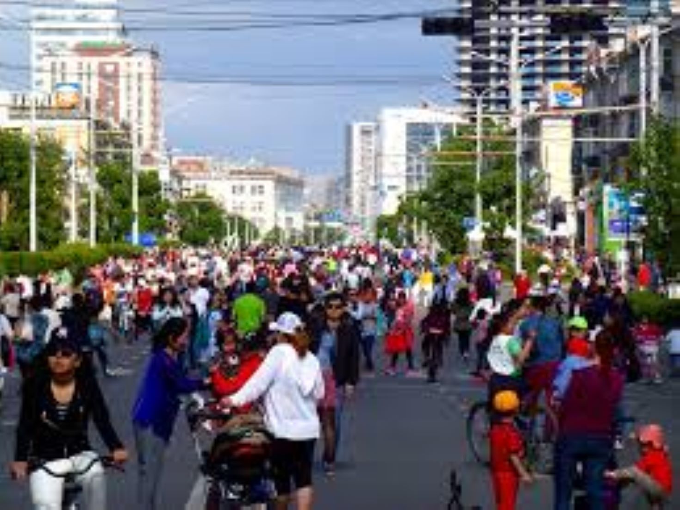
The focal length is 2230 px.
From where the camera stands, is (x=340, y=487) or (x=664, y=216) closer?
(x=340, y=487)

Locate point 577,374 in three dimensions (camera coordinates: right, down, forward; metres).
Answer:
(1.65, 0.83, 15.55)

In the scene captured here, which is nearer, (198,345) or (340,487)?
(340,487)

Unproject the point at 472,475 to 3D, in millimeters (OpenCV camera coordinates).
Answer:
(1281, 2135, 21609)

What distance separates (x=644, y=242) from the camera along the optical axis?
49500 mm

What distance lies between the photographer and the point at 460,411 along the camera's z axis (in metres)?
30.7

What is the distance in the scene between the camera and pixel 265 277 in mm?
50500

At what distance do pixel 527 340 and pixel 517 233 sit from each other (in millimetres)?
55473

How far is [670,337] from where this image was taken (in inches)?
1531

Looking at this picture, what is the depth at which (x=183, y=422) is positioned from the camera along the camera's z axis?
28.2 m

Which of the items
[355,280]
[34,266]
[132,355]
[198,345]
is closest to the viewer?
[198,345]

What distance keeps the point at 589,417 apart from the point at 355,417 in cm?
1419

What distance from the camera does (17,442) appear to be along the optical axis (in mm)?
12914

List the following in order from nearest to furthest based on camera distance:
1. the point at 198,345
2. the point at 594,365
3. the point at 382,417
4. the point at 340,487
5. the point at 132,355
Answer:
the point at 594,365, the point at 340,487, the point at 382,417, the point at 198,345, the point at 132,355

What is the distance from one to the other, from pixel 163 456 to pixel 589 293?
27.9 m

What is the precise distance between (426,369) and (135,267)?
115 feet

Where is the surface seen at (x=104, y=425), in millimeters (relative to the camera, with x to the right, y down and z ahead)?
(-1389, 1003, 13164)

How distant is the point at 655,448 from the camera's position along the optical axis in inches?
604

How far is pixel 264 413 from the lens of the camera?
1633cm

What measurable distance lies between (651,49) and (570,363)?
168 feet

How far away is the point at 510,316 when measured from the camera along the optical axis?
23.5 metres

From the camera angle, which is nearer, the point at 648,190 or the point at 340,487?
the point at 340,487

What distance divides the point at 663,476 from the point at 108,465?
416cm
